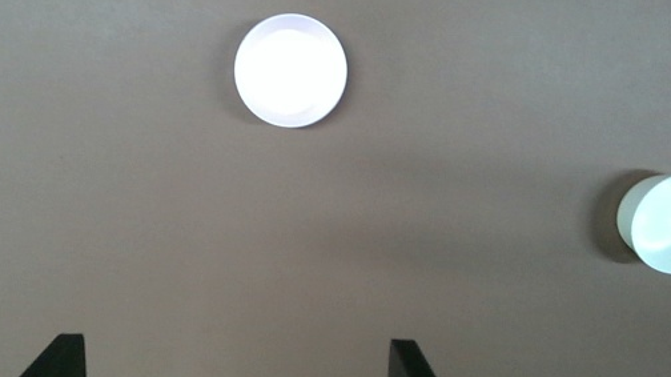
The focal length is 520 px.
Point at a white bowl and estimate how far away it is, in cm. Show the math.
Position in the image: (659, 224)
Opposite edges: (653, 175), (653, 268)
Size in pixels = 268 - 175 = 93 px
Real size ≈ 10.6 cm
Distance from the camera = focal length × real size / size in pixels = 520 × 10.6 / 93 = 59.3 cm
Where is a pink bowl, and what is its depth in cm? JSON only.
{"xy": [290, 69], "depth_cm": 58.8}
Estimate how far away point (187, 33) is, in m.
0.591
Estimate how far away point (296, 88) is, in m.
0.591
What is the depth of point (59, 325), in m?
0.652
